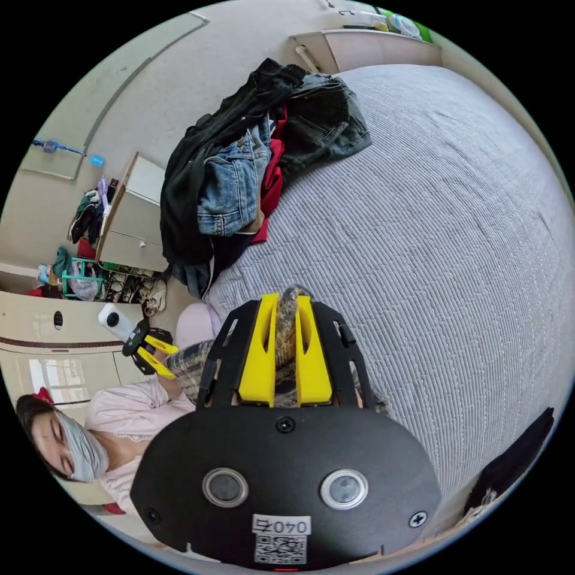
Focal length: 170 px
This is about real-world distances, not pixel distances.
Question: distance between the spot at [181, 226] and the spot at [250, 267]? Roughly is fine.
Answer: 16cm.

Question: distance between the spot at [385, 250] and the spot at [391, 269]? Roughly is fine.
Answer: 3cm.

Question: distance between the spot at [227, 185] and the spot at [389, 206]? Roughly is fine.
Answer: 29cm.

